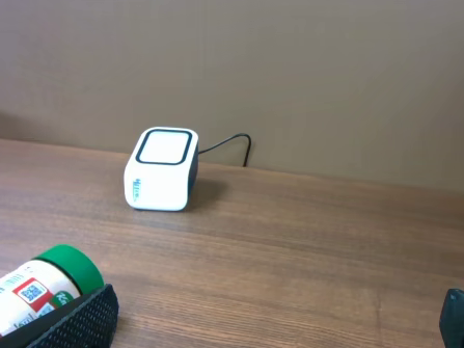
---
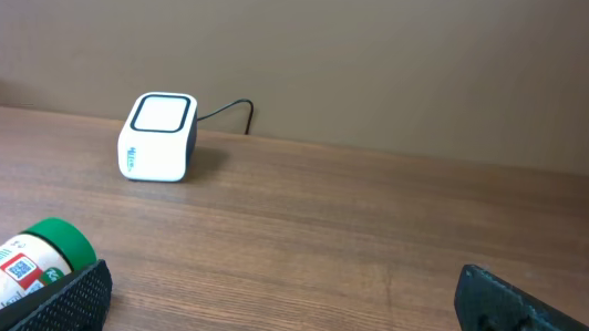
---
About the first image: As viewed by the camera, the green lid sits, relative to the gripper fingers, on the left.
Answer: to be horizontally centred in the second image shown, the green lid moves right.
